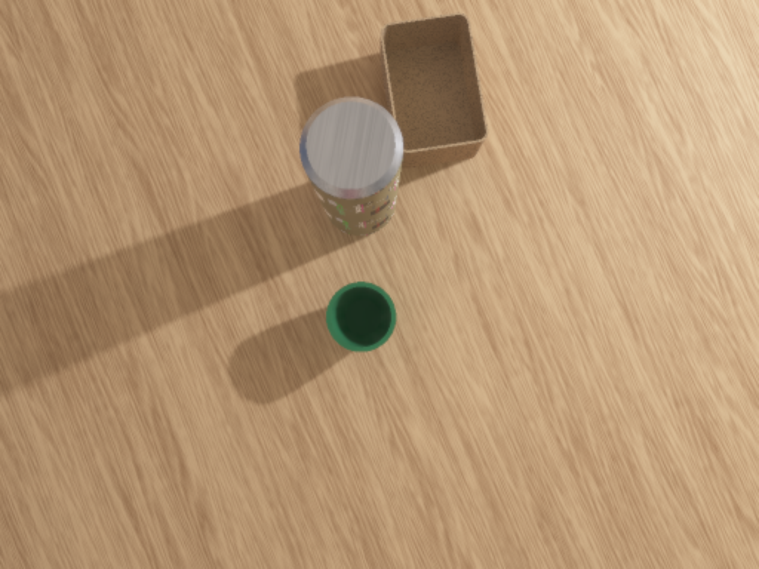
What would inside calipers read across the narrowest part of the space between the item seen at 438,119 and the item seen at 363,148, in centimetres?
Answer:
1.3 cm
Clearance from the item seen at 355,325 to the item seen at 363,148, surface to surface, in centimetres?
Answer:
3.6 cm
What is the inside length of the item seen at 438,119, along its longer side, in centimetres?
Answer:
8.8 cm
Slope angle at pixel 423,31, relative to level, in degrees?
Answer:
90°
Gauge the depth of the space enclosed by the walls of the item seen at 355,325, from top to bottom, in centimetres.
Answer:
3.9 cm
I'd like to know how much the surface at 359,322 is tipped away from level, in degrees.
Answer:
0°
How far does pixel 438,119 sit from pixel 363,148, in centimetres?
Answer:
15.5 cm
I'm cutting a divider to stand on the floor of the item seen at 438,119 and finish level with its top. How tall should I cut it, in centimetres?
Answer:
3.8 cm
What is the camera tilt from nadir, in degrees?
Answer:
4°
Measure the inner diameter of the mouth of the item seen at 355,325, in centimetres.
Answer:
4.0 cm
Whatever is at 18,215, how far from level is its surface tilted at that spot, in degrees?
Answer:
0°
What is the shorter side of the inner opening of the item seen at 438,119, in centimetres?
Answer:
5.9 cm
